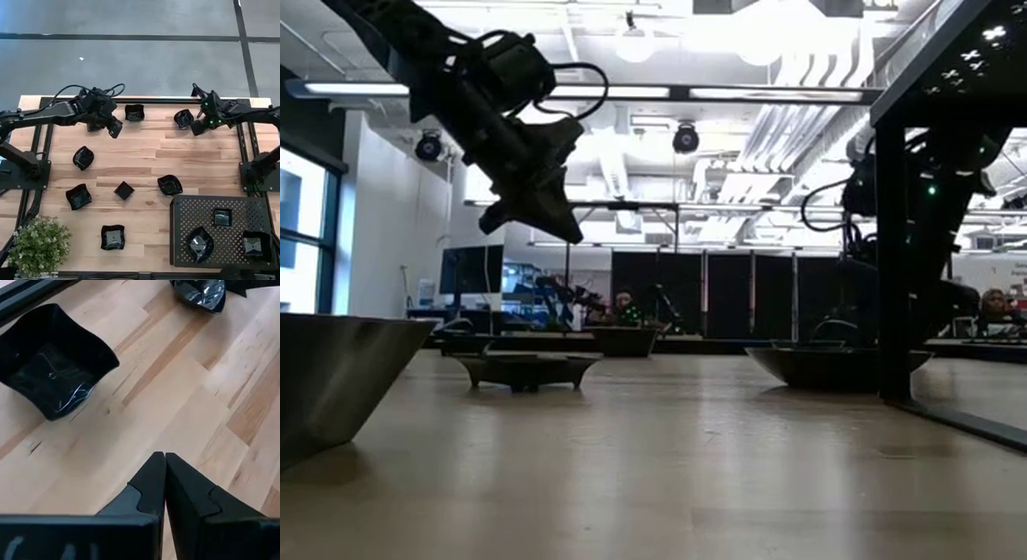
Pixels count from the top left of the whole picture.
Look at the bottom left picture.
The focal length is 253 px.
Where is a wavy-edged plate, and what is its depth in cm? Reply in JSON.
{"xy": [46, 358], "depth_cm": 24.3}
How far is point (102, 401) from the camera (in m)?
0.248
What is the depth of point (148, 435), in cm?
25.3
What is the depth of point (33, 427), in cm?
21.9
